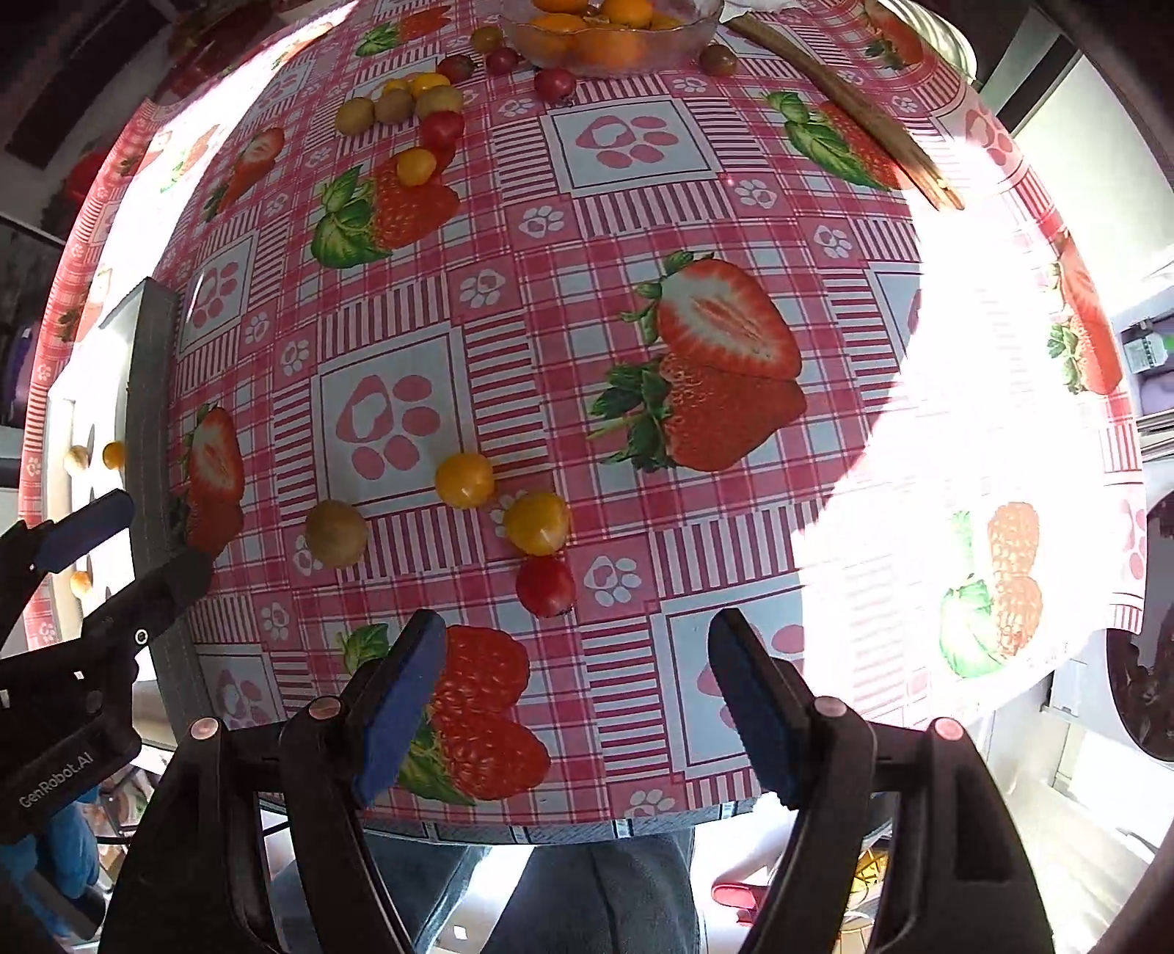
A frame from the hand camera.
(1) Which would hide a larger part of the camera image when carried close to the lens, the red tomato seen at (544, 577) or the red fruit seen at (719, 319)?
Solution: the red fruit
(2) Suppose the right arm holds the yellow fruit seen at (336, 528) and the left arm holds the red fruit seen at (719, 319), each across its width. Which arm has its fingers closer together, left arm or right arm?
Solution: right arm
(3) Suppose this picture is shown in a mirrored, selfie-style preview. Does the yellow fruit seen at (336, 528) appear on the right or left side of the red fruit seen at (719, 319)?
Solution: right
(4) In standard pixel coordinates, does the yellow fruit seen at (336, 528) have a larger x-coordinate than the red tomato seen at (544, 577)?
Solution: no
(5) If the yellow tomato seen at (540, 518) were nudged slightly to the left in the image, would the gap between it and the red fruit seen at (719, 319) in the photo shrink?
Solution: no
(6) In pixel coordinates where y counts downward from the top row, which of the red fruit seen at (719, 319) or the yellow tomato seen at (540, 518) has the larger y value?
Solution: the yellow tomato
